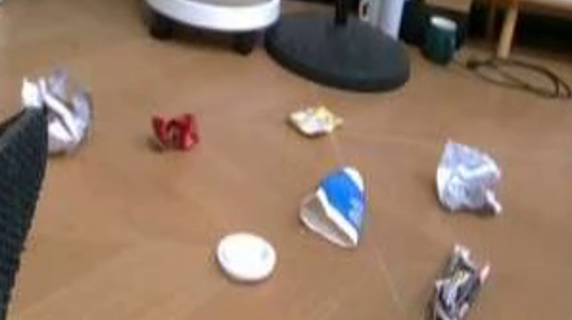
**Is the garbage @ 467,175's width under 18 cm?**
yes

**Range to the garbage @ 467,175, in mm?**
1214 mm

